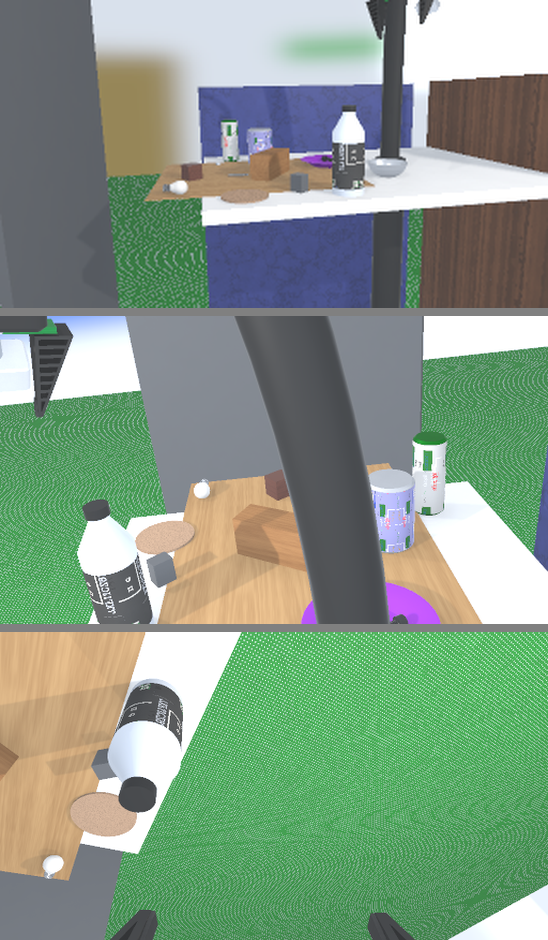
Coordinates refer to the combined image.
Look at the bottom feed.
[request] Estimate the camera's range to the bottle.
Options: 0.270 metres | 0.147 metres | 0.498 metres
[reply] 0.270 metres
[request] tcp to the block @ column 102, row 765 along the approach axis, how far
Options: 0.281 metres | 0.154 metres
[reply] 0.281 metres
[request] Find how much the bottle is above or below the end effector axis, per the wrist camera.
[reply] Up by 0.019 metres.
[request] Camera view: the bottle left or right of the gripper?
Options: left | right
[reply] left
[request] Tell me the sideways distance I'd have to cover to line up with the block @ column 102, row 765.
Options: left by 0.204 metres | right by 0.204 metres
[reply] left by 0.204 metres
